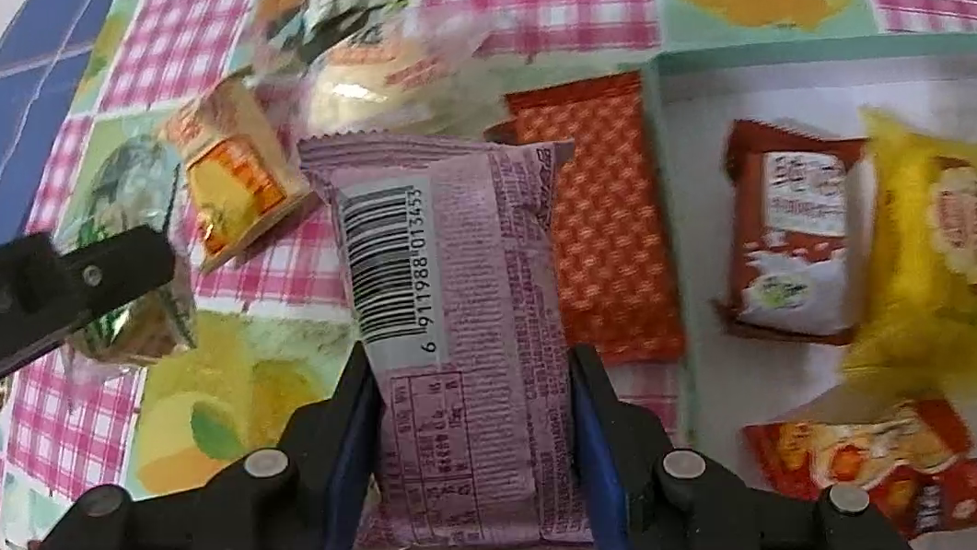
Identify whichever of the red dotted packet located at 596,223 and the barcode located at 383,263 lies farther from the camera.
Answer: the red dotted packet
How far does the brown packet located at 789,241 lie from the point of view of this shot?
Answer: about 6.5 in
